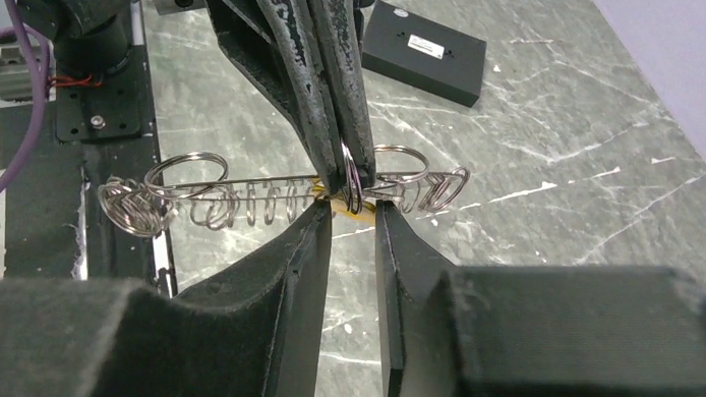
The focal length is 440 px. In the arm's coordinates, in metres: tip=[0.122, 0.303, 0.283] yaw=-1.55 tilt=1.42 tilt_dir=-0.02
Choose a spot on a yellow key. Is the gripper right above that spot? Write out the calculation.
Yellow key: pixel (354, 209)
Going straight down, the gripper lands at: (287, 337)
Offset right in the picture ≈ -0.004 m
Offset up in the picture ≈ -0.010 m (measured parallel to the ground, though from here the point appears above the landing spot)
Picture right, in the arm's axes = (cos(yaw), sin(yaw)) = (cos(-1.55), sin(-1.55)) = (0.021, -1.000)
Picture up, in the arm's axes = (-sin(yaw), cos(yaw)) = (1.000, 0.021)
Move = offset right × picture right + offset up × picture up = -0.004 × (0.021, -1.000) + (-0.010) × (1.000, 0.021) = (-0.010, 0.004) m
Goal = tip + move = (0.122, 0.303) + (-0.010, 0.004) = (0.112, 0.307) m
Distance to move = √((-0.010)² + 0.004²) = 0.011 m
Lined up (within 0.02 m)? 0.011 < 0.02, so yes
